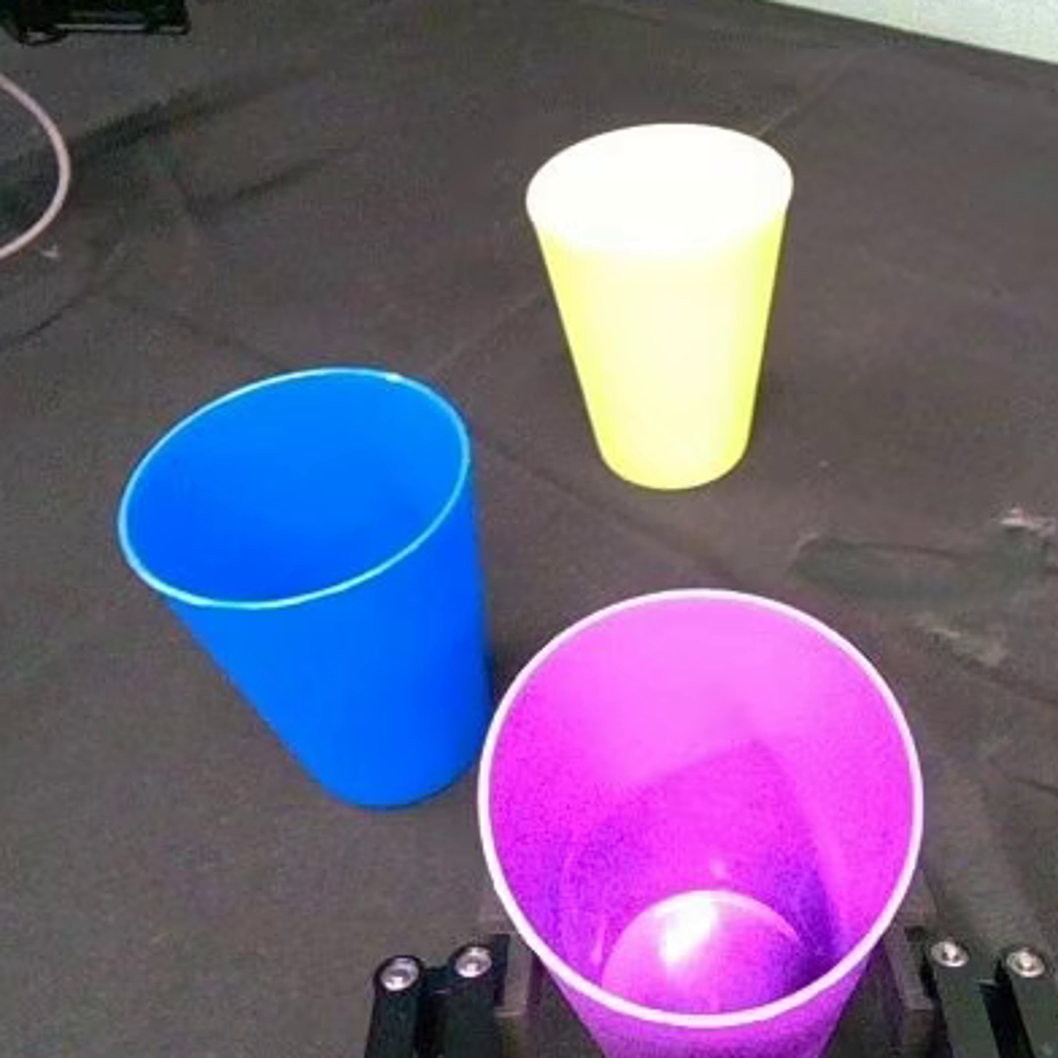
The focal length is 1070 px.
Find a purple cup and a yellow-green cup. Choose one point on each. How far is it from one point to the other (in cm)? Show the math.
Purple cup: at (703, 824), depth ≈ 18.9 cm
Yellow-green cup: at (657, 309), depth ≈ 24.9 cm
Difference across the image ≈ 10.5 cm
Depth difference = 24.9 − 18.9 = 6.0 cm
Straight-line distance = √(difference across the image² + depth difference²) = √(10.5² + 6.0²) = 12.1 cm
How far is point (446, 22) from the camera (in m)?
0.56
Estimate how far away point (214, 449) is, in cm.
21.0
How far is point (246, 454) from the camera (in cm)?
21.7
